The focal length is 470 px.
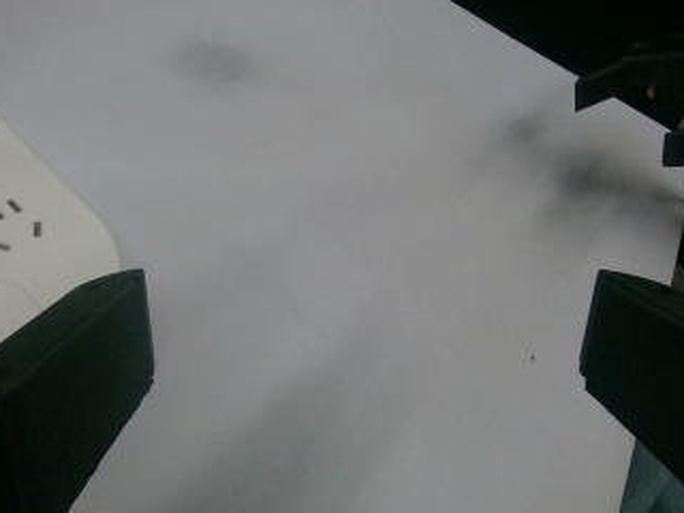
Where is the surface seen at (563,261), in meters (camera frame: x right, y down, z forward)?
(0.147, 0.004, 0.314)

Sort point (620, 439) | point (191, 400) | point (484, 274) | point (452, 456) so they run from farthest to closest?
point (484, 274)
point (620, 439)
point (452, 456)
point (191, 400)

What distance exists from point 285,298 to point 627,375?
0.530 feet

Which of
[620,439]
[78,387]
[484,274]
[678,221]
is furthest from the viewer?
[678,221]

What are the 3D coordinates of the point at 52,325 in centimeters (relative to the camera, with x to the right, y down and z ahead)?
(-4.4, 1.1, 6.8)

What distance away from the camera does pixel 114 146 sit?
248 millimetres

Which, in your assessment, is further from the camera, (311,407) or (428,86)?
(428,86)

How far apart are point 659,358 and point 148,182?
0.756 feet

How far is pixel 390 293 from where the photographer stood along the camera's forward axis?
0.247 m

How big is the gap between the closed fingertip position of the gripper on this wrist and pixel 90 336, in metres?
0.062

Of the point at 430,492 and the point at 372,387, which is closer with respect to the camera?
the point at 430,492

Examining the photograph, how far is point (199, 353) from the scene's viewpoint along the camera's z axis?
0.629ft

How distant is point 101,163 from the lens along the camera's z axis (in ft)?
0.778

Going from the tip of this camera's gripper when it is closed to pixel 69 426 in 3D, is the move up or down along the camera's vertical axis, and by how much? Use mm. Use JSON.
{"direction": "down", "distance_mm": 17}

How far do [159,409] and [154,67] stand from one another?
231 millimetres

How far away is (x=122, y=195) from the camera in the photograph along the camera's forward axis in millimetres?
229

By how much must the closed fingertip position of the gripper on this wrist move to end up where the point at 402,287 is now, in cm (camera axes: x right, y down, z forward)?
(2.8, 0.9, 13.9)

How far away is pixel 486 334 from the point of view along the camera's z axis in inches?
9.89

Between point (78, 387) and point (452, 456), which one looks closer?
point (78, 387)

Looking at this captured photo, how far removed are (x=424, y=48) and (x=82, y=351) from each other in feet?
1.515

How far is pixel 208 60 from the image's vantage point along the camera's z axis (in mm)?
327

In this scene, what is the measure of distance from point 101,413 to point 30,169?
0.151 meters

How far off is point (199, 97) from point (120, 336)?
0.837ft

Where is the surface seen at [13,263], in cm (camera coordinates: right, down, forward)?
(-11.3, 0.3, 15.4)

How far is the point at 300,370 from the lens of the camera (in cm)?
20.2

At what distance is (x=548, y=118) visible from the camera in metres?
0.447

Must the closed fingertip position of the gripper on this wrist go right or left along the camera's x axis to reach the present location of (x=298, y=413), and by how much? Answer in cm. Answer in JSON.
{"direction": "left", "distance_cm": 2.3}
